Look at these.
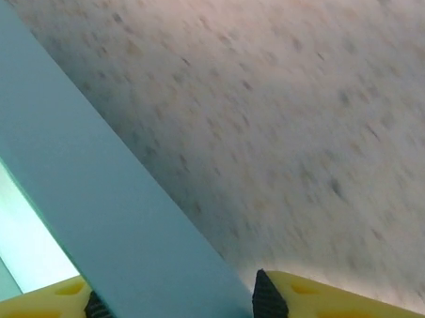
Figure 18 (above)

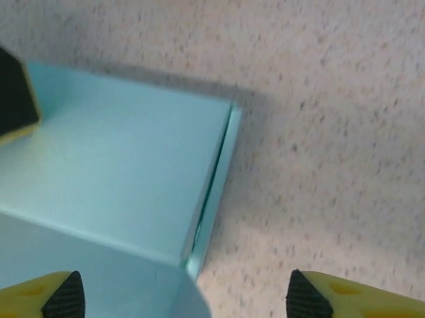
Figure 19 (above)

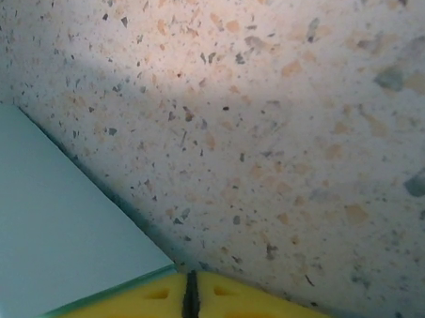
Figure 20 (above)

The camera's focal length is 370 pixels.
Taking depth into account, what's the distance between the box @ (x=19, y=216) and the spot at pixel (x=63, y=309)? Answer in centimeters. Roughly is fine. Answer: 3
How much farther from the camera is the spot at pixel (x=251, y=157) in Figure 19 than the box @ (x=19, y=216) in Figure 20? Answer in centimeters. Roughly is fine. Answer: 16
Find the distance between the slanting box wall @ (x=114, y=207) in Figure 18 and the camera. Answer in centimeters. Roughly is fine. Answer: 9
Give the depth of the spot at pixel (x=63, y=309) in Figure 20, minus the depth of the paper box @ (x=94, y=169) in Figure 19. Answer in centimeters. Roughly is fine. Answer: -12
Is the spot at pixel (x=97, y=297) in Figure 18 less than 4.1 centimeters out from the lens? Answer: no
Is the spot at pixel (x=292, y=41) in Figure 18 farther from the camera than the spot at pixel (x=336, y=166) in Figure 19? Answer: no
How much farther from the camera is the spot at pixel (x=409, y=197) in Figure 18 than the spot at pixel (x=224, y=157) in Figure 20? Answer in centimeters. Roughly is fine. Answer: 4
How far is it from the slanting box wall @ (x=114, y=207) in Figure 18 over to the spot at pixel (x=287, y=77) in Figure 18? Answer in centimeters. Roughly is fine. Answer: 8
